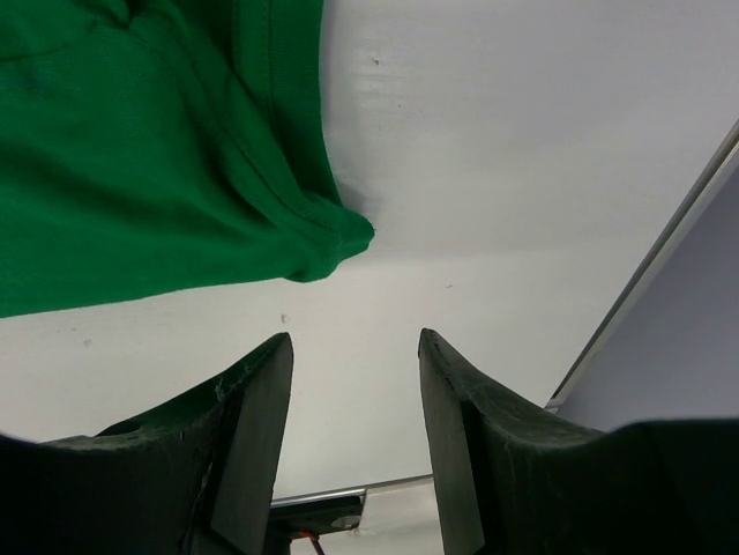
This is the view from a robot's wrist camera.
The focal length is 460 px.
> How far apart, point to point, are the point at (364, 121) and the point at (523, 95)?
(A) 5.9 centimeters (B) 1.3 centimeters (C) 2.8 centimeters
(A)
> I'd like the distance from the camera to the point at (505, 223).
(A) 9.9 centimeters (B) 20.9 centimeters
(B)
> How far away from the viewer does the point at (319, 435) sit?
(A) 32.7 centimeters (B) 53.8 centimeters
(A)
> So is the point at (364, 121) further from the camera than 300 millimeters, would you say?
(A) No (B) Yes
(A)
